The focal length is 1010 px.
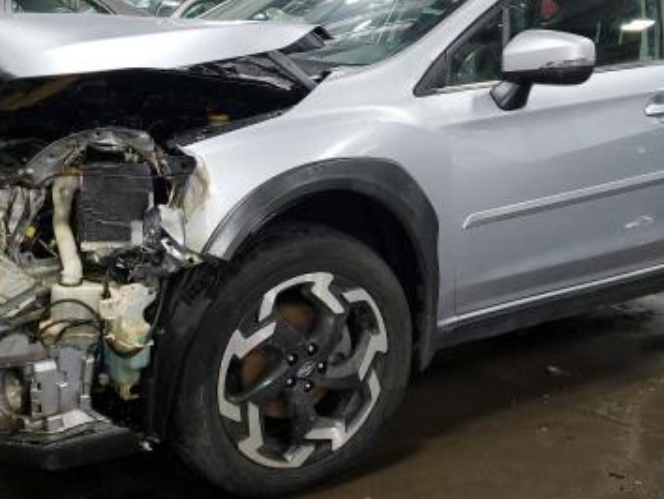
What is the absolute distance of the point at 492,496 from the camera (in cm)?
289

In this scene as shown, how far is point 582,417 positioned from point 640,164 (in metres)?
0.87

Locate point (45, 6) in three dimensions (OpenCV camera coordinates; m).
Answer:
(-2.00, -1.70, 6.93)

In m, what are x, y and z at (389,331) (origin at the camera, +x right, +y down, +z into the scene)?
(0.16, 0.23, 2.82)

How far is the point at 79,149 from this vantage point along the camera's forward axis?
7.66 feet

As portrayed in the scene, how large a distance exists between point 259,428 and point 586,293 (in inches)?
50.9

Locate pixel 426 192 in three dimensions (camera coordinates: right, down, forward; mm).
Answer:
(264, -160, 2812)

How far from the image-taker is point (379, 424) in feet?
9.52

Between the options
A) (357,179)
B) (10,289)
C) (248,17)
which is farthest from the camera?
(248,17)

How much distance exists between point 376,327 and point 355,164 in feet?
1.54

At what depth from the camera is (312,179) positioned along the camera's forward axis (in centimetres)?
256

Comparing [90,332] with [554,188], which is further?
[554,188]

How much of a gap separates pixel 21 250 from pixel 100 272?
0.18m

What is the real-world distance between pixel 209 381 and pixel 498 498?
3.06 feet

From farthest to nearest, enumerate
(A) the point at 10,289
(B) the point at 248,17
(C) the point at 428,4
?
(B) the point at 248,17, (C) the point at 428,4, (A) the point at 10,289

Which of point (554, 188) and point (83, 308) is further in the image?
point (554, 188)

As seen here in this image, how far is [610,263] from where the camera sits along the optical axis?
3.41 m

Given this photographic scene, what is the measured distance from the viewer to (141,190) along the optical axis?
92.4 inches

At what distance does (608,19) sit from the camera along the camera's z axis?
3356mm

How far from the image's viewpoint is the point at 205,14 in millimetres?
4023

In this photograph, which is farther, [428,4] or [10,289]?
[428,4]

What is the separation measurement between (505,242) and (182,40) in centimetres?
115

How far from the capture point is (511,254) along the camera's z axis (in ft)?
10.1
